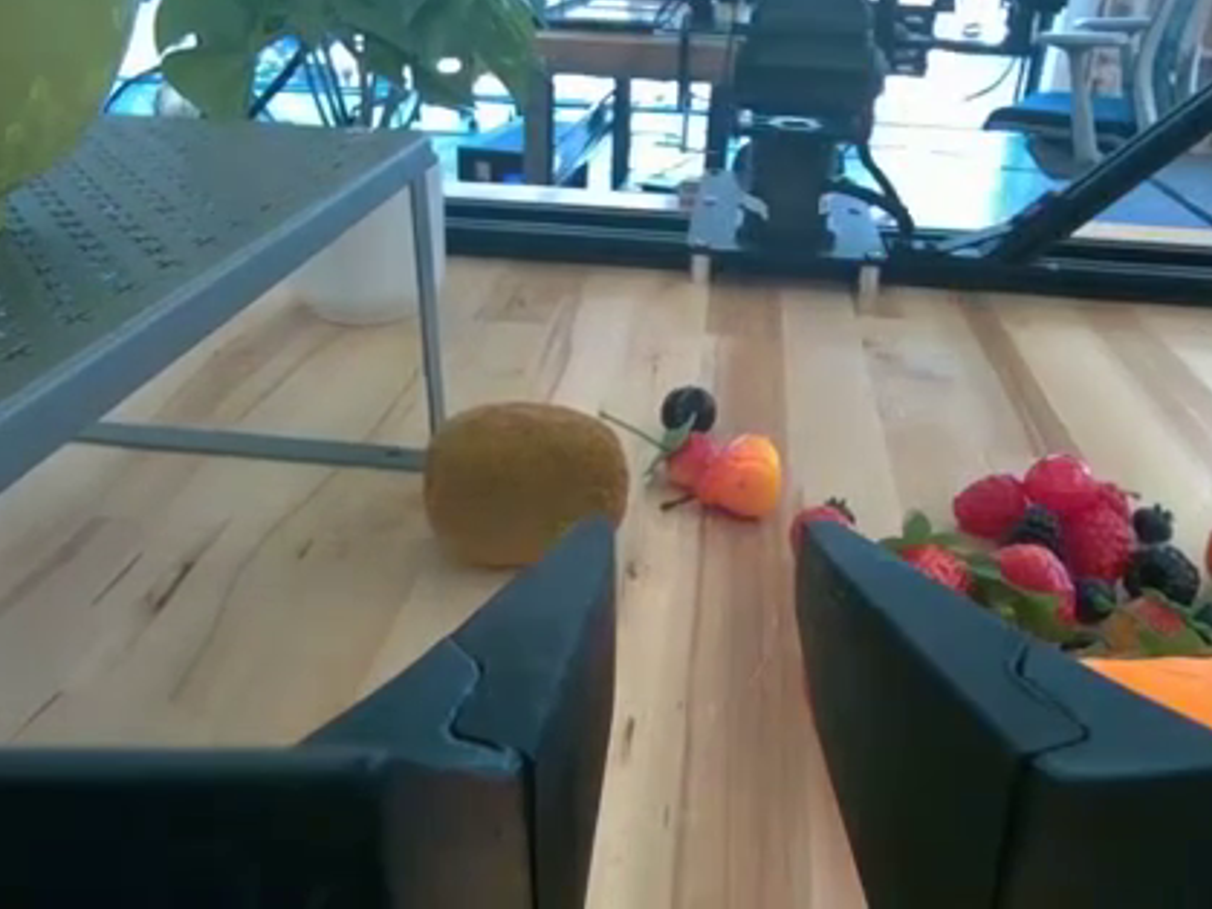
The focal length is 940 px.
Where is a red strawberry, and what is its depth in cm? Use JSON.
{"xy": [987, 505], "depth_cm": 35.1}
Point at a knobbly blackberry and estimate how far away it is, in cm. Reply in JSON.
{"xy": [1161, 571], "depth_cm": 31.8}
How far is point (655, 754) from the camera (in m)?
0.259
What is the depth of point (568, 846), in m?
0.074
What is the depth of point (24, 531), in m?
0.341
